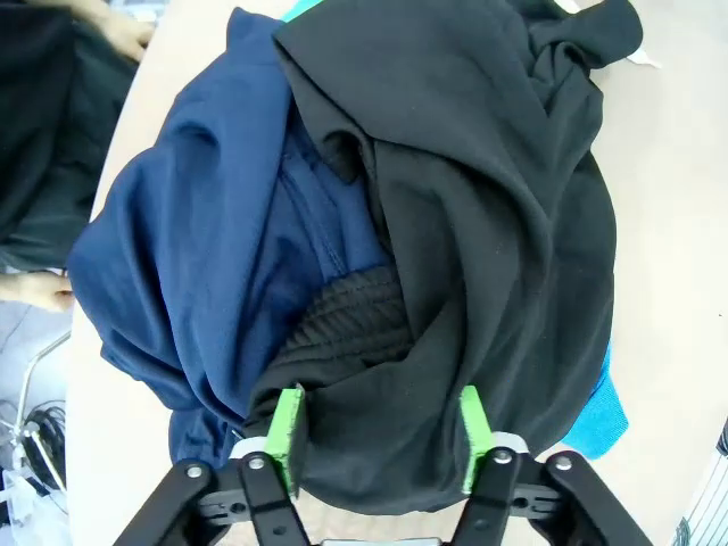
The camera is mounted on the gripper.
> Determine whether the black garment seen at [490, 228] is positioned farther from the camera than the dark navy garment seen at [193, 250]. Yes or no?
no
